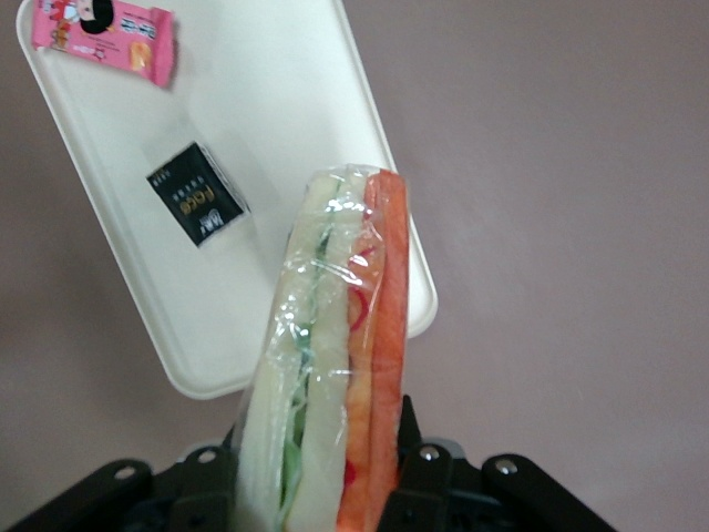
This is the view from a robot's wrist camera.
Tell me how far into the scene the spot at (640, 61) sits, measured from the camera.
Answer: 35.1 centimetres
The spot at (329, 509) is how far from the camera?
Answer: 11.1 centimetres
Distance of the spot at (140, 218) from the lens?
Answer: 38.8 centimetres
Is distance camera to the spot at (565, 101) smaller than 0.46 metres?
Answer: Yes
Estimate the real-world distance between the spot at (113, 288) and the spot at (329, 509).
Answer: 37.1 centimetres
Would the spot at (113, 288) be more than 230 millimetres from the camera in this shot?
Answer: Yes
